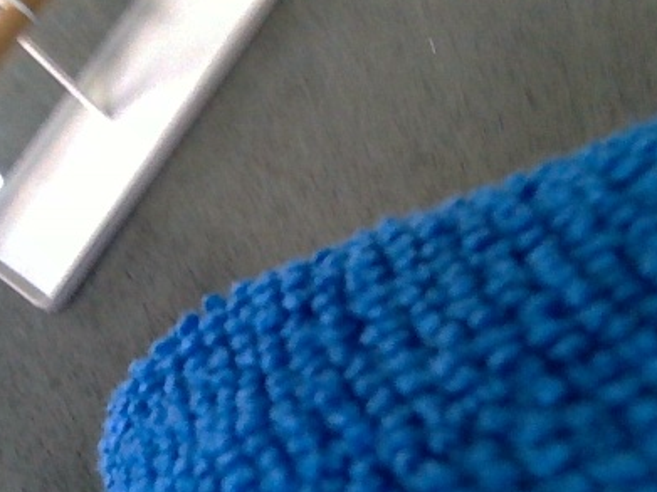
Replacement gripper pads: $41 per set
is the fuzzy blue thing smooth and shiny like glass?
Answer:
No, it's bumpy and matte.
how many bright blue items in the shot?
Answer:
One
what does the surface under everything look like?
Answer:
Plain dark grey surface
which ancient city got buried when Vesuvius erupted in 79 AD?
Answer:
Pompeii was buried by the eruption, along with nearby Herculaneum.
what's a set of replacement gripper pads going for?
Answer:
$41 per set
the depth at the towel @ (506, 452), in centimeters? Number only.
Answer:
5.4
